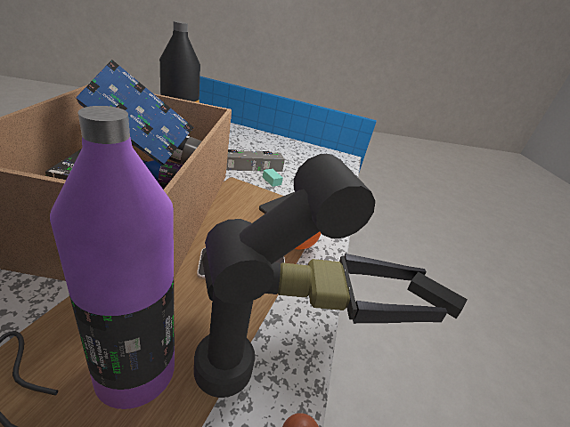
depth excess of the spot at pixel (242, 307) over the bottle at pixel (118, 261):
3 inches
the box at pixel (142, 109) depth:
24 inches
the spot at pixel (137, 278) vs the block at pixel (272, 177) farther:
The block at pixel (272, 177)
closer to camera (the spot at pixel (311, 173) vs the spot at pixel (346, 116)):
The spot at pixel (311, 173)
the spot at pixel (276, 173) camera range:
33 inches
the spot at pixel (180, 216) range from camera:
19 inches
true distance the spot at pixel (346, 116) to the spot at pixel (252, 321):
30 inches
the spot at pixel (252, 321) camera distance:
19 inches
